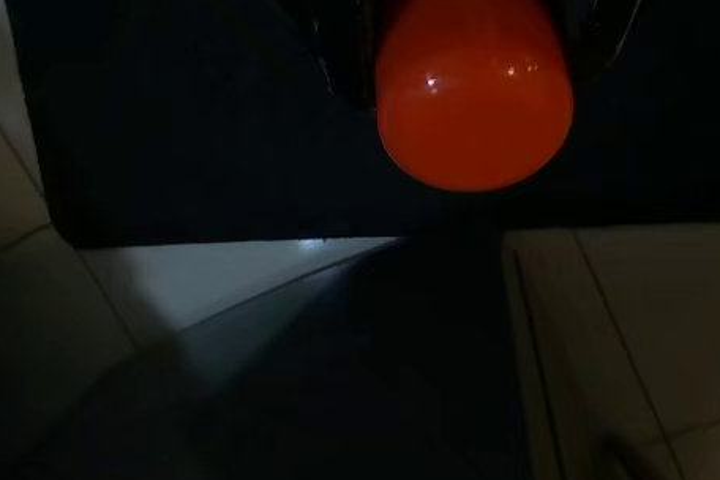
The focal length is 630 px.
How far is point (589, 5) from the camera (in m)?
0.074
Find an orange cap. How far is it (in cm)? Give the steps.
Pixel: (471, 75)
Endpoints: (381, 48), (559, 48)
Apparent span = 559 - 381 = 178 px
Real span ≈ 2.2 cm
Distance = focal length * real span / apparent span = 630 * 2.2 / 178 = 7.8 cm
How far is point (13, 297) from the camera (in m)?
0.844
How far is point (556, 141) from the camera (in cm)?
8.2
